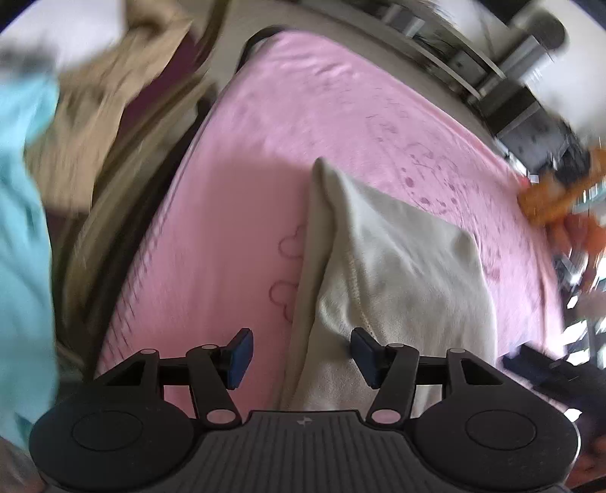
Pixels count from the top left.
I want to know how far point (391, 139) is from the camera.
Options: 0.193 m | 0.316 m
0.316 m

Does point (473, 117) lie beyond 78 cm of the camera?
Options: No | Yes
Yes

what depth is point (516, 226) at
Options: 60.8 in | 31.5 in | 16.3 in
16.3 in

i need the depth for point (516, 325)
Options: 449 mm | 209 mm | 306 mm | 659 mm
306 mm

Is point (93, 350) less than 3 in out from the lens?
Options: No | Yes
No

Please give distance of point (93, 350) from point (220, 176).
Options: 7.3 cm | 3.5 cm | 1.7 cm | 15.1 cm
15.1 cm

